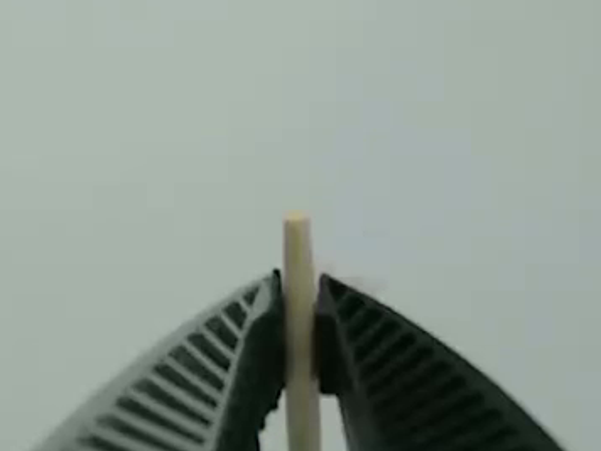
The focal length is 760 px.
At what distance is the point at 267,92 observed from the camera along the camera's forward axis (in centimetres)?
44.4

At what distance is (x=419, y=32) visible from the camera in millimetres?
449

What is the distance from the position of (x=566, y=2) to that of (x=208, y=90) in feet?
0.750

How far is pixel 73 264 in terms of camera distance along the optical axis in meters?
0.445

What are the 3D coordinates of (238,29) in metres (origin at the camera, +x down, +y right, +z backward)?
(-0.113, -0.036, -0.438)

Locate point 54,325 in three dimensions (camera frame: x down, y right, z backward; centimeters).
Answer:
(5.5, -13.7, -44.9)

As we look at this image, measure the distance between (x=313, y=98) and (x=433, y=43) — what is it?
8.1 centimetres

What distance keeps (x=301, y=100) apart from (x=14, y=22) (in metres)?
0.163

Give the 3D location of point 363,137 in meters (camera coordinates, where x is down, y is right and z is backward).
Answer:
(-0.053, 0.038, -0.453)

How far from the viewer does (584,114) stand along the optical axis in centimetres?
46.8

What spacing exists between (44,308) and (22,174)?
76 millimetres

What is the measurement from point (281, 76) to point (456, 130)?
11.3cm

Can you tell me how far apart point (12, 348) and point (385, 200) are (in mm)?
227

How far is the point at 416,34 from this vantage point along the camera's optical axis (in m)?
0.449

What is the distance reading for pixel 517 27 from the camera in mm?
456

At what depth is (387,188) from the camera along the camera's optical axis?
459mm

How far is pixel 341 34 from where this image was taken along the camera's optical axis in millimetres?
444

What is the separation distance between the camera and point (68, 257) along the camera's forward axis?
1.458 ft
